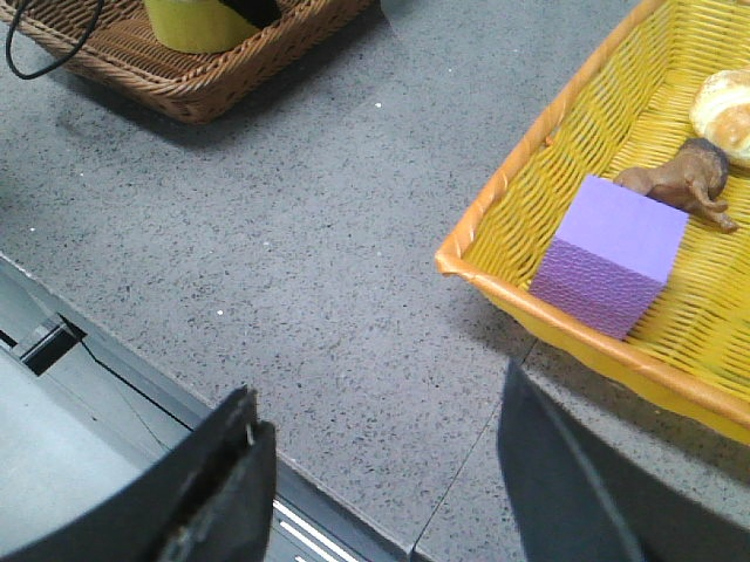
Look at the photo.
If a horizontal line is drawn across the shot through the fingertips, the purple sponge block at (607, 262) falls above it.
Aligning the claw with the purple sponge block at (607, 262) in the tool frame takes 119 mm right and 33 mm down.
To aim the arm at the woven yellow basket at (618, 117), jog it 186 mm right and 21 mm up.
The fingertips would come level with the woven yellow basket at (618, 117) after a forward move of 368 mm.
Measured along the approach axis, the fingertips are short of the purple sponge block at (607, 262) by 187 mm.
